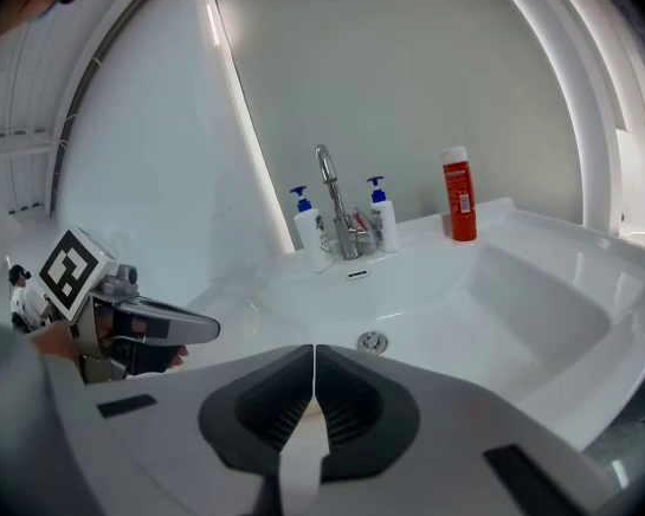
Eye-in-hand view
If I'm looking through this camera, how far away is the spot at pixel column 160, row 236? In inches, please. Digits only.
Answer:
23.1
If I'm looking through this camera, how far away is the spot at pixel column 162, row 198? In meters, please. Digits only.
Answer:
0.539
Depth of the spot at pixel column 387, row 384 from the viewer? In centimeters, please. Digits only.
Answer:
6.4
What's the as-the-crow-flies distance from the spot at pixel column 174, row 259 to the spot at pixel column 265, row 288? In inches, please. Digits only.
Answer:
20.1
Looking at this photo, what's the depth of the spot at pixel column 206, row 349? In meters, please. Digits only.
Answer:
0.293
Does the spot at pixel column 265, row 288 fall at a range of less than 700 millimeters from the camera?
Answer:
yes
